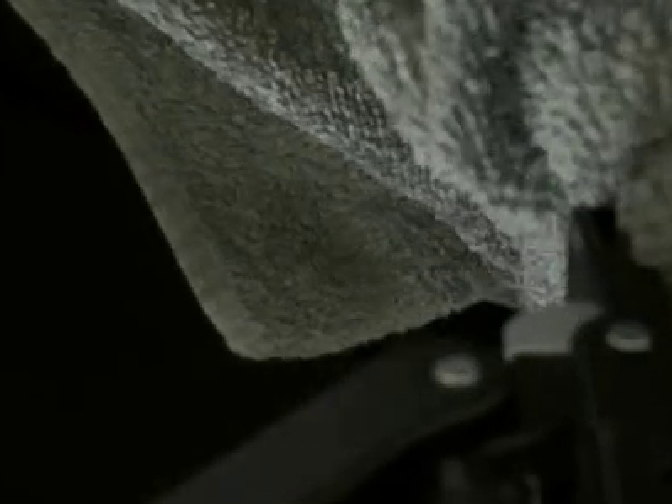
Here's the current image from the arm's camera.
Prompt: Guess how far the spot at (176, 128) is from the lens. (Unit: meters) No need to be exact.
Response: Approximately 0.32 m.

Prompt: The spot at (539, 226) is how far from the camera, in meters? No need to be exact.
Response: Approximately 0.16 m.

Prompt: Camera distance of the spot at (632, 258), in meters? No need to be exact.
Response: Approximately 0.15 m.

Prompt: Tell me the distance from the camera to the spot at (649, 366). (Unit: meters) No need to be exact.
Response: Approximately 0.12 m.

